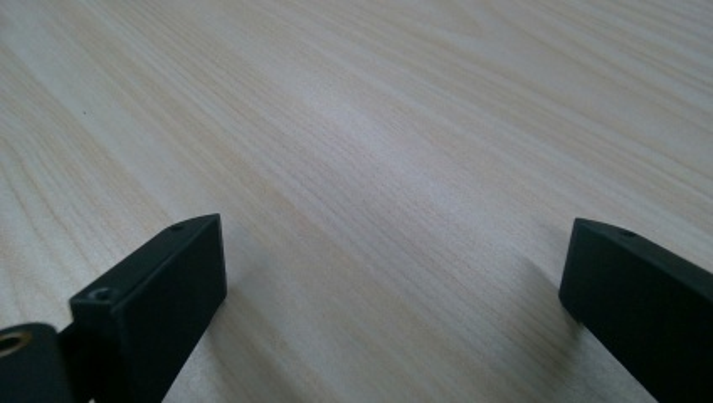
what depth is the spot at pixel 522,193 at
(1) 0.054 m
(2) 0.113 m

2

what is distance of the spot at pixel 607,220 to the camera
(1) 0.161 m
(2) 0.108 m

2

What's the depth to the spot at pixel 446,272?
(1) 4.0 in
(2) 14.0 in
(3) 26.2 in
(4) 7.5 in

1

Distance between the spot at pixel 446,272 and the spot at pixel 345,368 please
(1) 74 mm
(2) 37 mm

2

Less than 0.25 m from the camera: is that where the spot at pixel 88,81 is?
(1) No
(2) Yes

2

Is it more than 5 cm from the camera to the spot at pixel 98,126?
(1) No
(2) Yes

2

